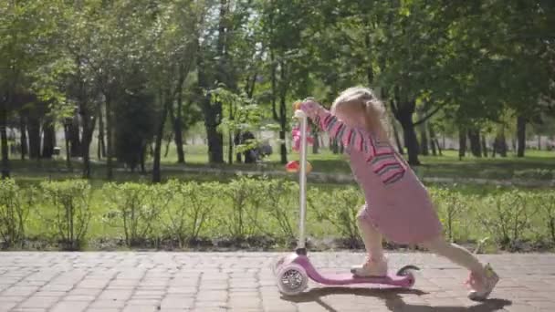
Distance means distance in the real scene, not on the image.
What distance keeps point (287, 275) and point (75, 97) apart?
20971 mm

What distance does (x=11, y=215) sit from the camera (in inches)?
332

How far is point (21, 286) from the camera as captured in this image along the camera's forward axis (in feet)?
18.6

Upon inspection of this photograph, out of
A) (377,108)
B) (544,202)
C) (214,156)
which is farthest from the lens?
(214,156)

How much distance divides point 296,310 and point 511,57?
1564 centimetres

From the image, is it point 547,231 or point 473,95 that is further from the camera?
point 473,95

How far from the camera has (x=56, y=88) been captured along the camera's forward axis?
23.2 m

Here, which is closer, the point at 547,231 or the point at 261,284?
the point at 261,284

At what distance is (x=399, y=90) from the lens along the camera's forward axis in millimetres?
23078

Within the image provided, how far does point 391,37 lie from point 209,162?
15067 mm

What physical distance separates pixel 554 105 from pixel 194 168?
15.0 m

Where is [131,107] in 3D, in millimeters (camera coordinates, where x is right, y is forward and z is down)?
(-5250, 25828, -1761)

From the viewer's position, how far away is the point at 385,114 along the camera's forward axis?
17.5ft

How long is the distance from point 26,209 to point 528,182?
15.4 meters

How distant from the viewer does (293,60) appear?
108 feet

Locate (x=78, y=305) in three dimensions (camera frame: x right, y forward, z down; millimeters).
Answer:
(-1396, 5012, 1044)

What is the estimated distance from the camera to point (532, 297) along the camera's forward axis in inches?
211

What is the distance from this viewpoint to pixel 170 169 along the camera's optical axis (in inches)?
1230

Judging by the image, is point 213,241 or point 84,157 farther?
point 84,157

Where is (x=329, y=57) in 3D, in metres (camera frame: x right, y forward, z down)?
(2.25, 30.75, -4.25)

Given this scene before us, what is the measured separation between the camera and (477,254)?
760 cm

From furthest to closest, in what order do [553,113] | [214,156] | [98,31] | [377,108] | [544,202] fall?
[214,156], [553,113], [98,31], [544,202], [377,108]

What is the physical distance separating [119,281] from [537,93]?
17.7 metres
